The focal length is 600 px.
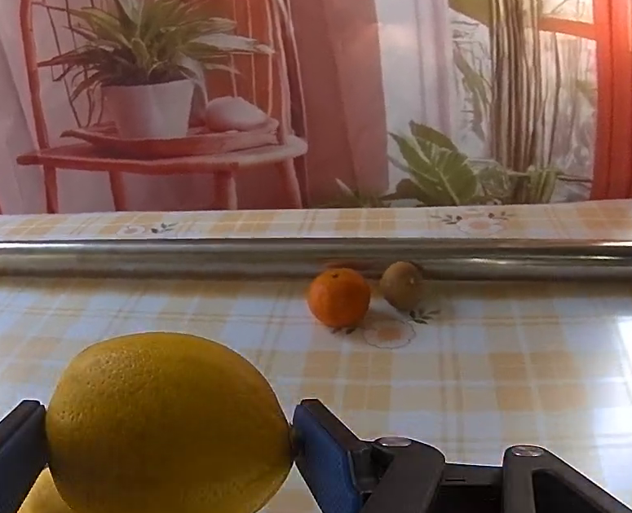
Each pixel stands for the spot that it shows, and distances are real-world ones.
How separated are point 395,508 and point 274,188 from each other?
79.7cm

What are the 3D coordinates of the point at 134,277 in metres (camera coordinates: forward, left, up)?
(0.437, 0.134, -0.015)

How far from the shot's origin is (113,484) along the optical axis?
11.2cm

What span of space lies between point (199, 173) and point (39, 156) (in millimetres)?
276

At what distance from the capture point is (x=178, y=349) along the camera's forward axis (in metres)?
0.130

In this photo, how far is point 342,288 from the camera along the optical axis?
1.184 feet

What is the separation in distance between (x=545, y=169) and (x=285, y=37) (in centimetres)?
37.8

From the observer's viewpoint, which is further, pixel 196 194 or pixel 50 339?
pixel 196 194

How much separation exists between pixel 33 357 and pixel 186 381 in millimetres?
278

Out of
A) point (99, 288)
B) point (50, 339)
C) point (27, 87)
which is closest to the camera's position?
point (50, 339)

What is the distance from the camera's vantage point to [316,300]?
0.367 meters

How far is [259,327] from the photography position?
0.374 metres

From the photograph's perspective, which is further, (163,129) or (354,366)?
(163,129)

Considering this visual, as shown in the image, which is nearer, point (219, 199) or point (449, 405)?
point (449, 405)

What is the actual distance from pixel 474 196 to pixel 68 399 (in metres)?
0.741

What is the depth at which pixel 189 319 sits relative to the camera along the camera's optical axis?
1.271 ft

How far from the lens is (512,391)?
0.308 meters

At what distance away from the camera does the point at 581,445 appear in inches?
10.52

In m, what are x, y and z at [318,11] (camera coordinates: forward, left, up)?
(0.734, -0.014, 0.308)

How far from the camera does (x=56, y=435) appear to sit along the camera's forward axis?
115 mm

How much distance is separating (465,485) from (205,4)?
2.522 ft

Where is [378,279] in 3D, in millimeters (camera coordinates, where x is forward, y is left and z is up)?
(405, -42, -15)

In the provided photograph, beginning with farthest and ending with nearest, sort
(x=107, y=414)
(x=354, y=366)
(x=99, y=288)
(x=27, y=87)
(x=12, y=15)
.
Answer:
(x=27, y=87), (x=12, y=15), (x=99, y=288), (x=354, y=366), (x=107, y=414)
